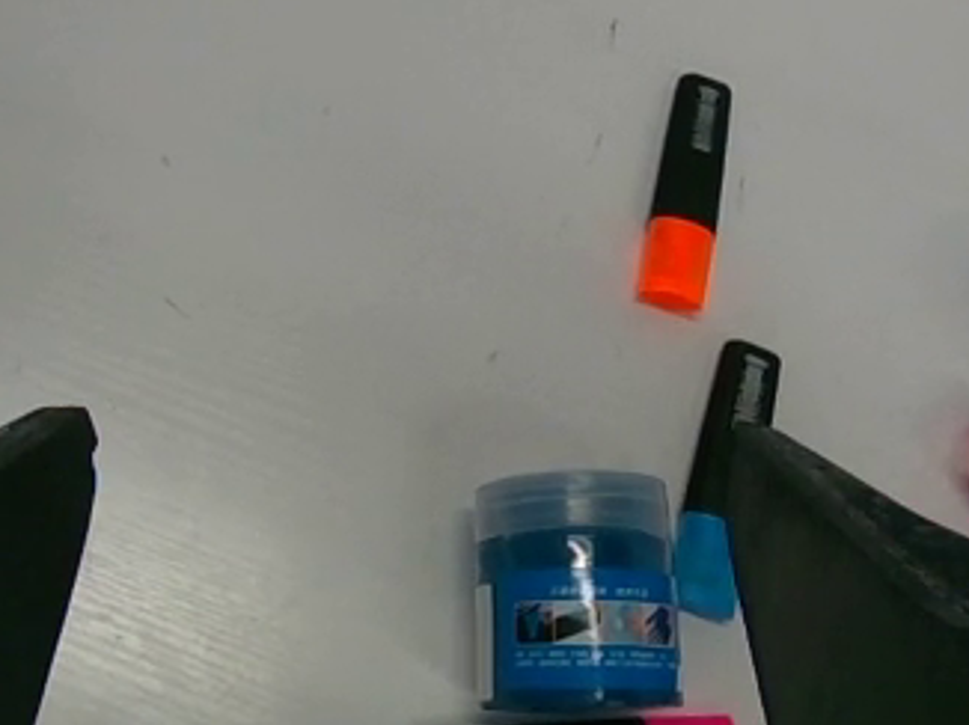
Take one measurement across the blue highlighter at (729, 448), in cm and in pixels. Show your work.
Real span: about 10.3 cm
Endpoints: (699, 614), (749, 345)
Span in the image = sqrt((749 - 699)^2 + (614 - 345)^2) = 274 px
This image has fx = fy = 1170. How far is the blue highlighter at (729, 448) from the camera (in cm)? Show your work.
Distance = focal length * real span / span in the image = 1170 * 10.3 / 274 = 44.0 cm
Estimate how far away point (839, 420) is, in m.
0.458
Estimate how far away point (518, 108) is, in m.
0.470
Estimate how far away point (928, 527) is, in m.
0.105
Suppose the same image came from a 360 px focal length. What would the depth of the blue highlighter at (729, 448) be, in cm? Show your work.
Distance = focal length * real span / span in the image = 360 * 10.3 / 274 = 13.5 cm
